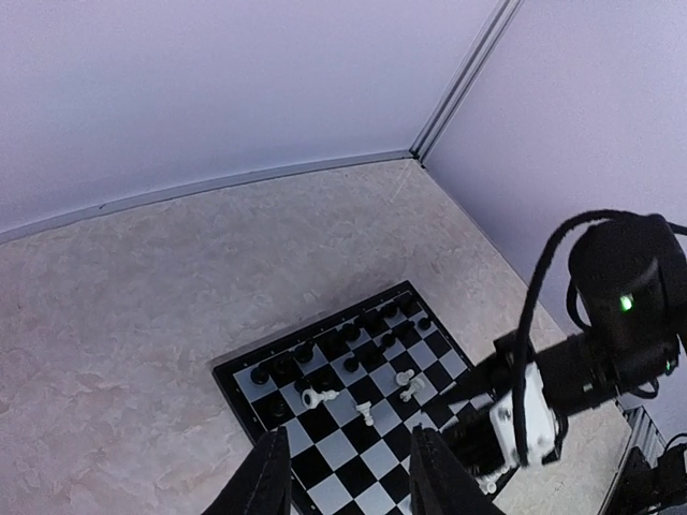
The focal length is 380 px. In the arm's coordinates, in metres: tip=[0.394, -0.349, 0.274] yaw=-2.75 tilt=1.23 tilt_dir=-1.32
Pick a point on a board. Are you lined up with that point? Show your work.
Board: pixel (349, 466)
Going straight down, the gripper lands at: (238, 507)
Offset right in the image ≈ 0.097 m
Offset up in the image ≈ 0.047 m
Image right, in the arm's axes = (cos(yaw), sin(yaw)) = (cos(-2.75), sin(-2.75)) = (-0.924, -0.382)
Image up, in the arm's axes = (-sin(yaw), cos(yaw)) = (0.382, -0.924)
Move = offset right × image right + offset up × image up = 0.097 × (-0.924, -0.382) + 0.047 × (0.382, -0.924) = (-0.072, -0.080) m
Target = tip + move = (0.394, -0.349) + (-0.072, -0.080) = (0.322, -0.429) m
Length of the move = √((-0.072)² + (-0.080)²) = 0.108 m
Lined up (within 0.02 m)? 0.108 ≥ 0.02, so no
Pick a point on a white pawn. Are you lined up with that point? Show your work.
White pawn: pixel (311, 399)
Going straight down, the gripper lands at: (238, 507)
Offset right in the image ≈ 0.054 m
Offset up in the image ≈ 0.105 m
Image right, in the arm's axes = (cos(yaw), sin(yaw)) = (cos(-2.75), sin(-2.75)) = (-0.924, -0.382)
Image up, in the arm's axes = (-sin(yaw), cos(yaw)) = (0.382, -0.924)
Move = offset right × image right + offset up × image up = 0.054 × (-0.924, -0.382) + 0.105 × (0.382, -0.924) = (-0.010, -0.118) m
Target = tip + move = (0.394, -0.349) + (-0.010, -0.118) = (0.384, -0.467) m
Length of the move = √((-0.010)² + (-0.118)²) = 0.118 m
Lined up (within 0.02 m)? 0.118 ≥ 0.02, so no
